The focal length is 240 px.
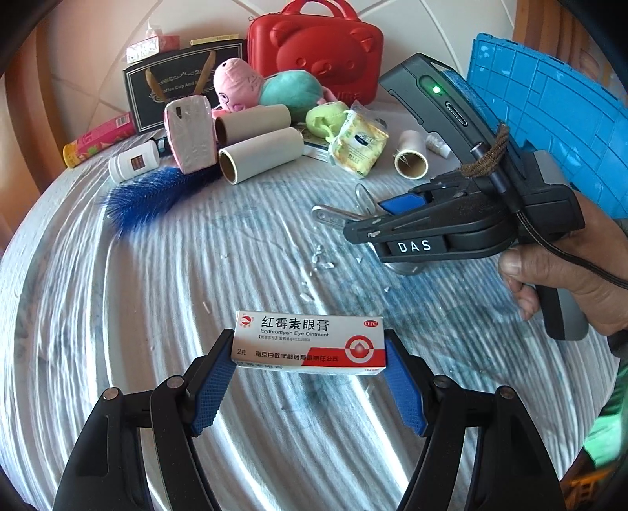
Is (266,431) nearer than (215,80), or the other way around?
(266,431)

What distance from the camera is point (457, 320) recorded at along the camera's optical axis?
0.176 metres

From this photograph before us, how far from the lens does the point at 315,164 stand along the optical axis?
303 millimetres

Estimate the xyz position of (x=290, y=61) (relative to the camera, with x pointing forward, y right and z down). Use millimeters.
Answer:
(352, -39, -413)

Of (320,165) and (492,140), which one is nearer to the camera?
(492,140)

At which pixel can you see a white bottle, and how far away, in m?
(133,161), 0.256 m

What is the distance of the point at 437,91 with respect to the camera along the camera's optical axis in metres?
0.075

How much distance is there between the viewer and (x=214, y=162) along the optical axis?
0.252m

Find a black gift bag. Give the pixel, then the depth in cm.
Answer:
(176, 87), 35.3 cm

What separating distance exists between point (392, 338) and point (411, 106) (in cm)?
11.1

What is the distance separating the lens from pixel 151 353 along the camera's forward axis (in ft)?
0.472

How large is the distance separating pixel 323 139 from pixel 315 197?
0.121 m

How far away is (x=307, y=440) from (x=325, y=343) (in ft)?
0.245

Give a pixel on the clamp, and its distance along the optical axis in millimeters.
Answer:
(341, 214), 228 millimeters

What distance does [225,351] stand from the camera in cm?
9.7

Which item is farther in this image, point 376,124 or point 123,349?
point 376,124

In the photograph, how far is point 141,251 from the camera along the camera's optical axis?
201 mm

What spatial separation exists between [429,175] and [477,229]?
0.284 m

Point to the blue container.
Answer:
[549, 118]

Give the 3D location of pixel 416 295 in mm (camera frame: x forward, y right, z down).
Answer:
(190, 89, 23)

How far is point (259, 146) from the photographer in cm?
25.1
